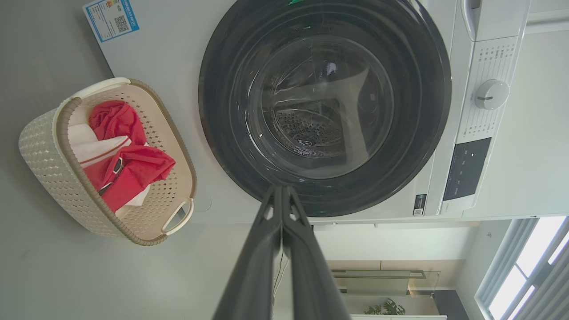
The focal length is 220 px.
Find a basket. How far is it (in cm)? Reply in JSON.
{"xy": [139, 222], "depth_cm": 45.1}
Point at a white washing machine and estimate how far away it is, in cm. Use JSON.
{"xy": [334, 97], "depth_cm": 44.6}
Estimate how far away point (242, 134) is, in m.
0.464
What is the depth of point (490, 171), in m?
0.465
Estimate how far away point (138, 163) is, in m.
0.391
